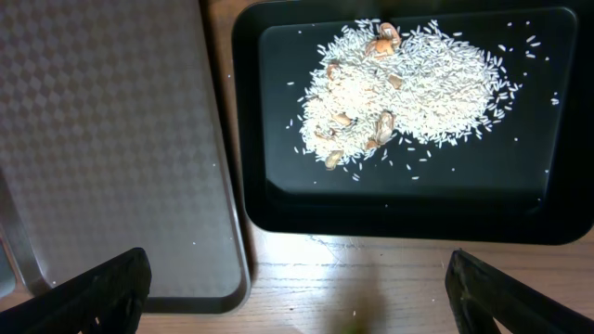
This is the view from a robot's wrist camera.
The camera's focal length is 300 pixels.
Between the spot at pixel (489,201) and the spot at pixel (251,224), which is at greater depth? The spot at pixel (251,224) is the farther one.
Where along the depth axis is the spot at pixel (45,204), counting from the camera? I'd say 35.2 cm.
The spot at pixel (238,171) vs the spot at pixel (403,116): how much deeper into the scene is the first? The gap is 4.5 cm.
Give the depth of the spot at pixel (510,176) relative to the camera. Looks like 25.8 cm.
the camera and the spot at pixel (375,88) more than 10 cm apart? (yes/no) Yes.
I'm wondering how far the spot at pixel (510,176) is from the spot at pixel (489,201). Around 2.8 cm.
